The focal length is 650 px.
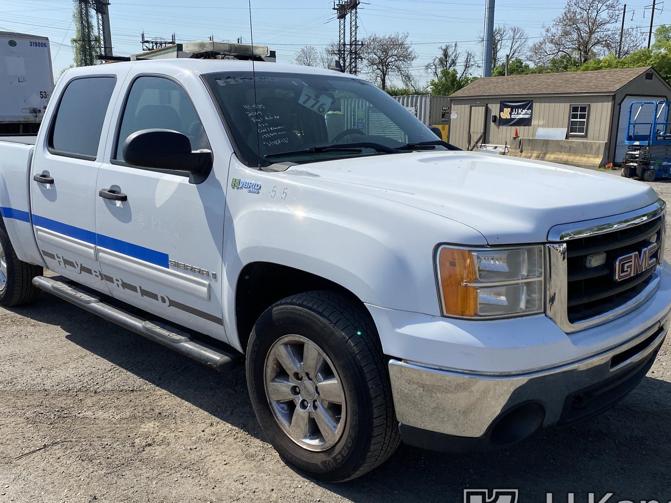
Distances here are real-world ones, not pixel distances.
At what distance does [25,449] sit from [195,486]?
1.03 meters

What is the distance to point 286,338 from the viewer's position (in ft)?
9.76

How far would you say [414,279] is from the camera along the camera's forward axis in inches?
97.4

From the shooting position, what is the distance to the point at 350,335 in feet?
8.74

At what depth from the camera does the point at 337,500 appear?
2.95 meters

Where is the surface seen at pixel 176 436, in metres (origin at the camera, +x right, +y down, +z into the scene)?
(-0.88, 1.02, 3.52)

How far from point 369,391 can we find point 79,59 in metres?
57.3

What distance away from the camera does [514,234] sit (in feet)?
7.99

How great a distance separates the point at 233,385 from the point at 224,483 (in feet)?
3.89

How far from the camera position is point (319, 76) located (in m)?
4.15

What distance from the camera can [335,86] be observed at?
4123 millimetres

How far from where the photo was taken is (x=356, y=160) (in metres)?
3.42

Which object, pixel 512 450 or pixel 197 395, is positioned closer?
pixel 512 450

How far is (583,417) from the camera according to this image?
2707mm

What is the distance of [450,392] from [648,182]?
61.7 feet

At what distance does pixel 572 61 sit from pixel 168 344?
226 ft

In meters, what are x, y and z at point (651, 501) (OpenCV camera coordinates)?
(1.44, 1.14, 2.92)

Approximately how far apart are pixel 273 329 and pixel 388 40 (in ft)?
244

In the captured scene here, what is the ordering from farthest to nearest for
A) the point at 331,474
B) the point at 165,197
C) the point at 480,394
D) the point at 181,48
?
the point at 181,48, the point at 165,197, the point at 331,474, the point at 480,394

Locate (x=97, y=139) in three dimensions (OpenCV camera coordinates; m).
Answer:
(-1.54, -0.73, 4.18)

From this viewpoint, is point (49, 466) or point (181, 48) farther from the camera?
point (181, 48)

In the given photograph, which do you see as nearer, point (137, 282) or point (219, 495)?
point (219, 495)

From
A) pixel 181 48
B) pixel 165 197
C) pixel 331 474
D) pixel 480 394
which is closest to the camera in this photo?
pixel 480 394
